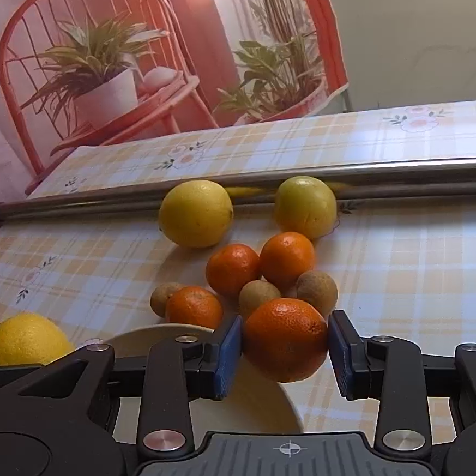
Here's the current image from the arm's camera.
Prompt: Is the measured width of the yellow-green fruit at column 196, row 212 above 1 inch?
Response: Yep.

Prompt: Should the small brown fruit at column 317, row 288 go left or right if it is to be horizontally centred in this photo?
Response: left

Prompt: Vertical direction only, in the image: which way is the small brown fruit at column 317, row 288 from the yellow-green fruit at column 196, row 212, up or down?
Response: down

